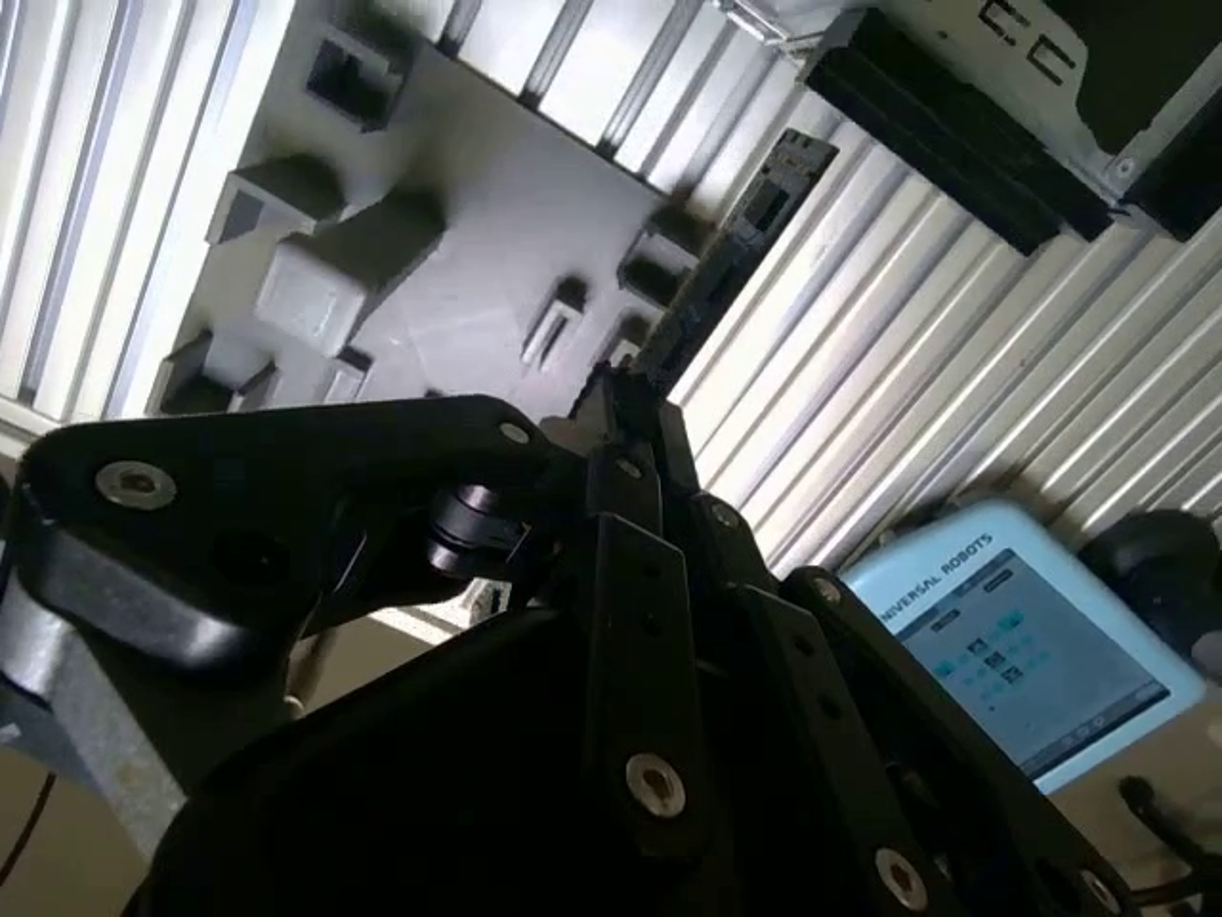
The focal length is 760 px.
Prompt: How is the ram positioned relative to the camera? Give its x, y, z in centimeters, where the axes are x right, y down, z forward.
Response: 2.5, -4.4, 15.1

